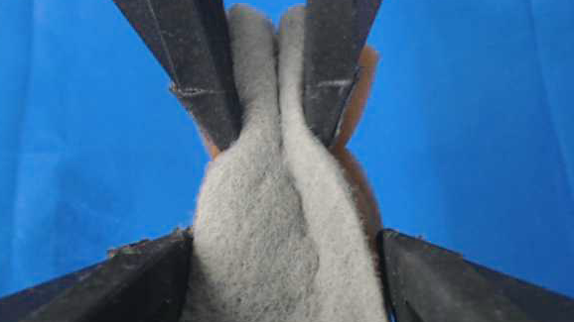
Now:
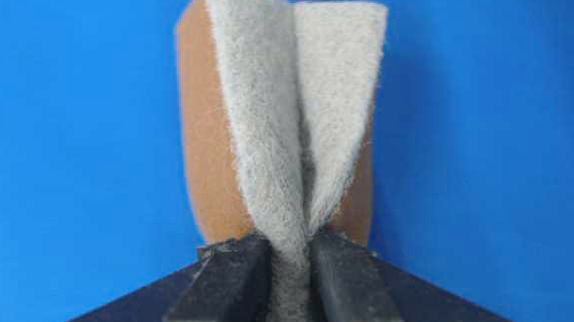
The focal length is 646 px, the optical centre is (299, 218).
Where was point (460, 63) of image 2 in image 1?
out of view
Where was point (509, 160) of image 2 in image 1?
out of view
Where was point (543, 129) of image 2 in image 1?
out of view
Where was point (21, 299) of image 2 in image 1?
out of view
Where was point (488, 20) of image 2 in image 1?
out of view
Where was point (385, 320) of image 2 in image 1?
on the gripper
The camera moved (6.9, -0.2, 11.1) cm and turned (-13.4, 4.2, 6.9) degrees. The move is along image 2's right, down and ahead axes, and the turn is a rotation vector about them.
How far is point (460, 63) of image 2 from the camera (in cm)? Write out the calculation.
Same point in image 1: out of view, so can't triangulate
Estimated depth ~ 20.6 cm
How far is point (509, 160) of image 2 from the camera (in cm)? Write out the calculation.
Same point in image 1: out of view, so can't triangulate
Estimated depth ~ 20.0 cm
